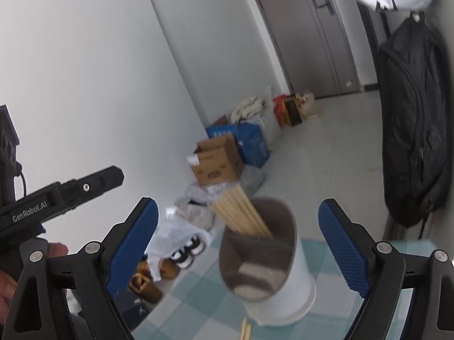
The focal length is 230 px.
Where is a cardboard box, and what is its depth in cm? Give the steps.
Pixel: (215, 162)
Opposite edges: (191, 167), (239, 155)
Span in the image = √((239 − 191)² + (167 − 155)²) = 49 px
Physical span ≈ 29.4 cm
Distance from the camera = focal length × physical span ÷ span in the image = 230 × 29.4 ÷ 49 = 138.0 cm
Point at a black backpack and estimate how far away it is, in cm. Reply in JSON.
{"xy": [413, 85], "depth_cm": 29.2}
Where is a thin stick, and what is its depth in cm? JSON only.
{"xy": [243, 324], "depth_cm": 26.2}
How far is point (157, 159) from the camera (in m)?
1.21
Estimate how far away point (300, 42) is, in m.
2.29
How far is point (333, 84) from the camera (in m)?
2.34
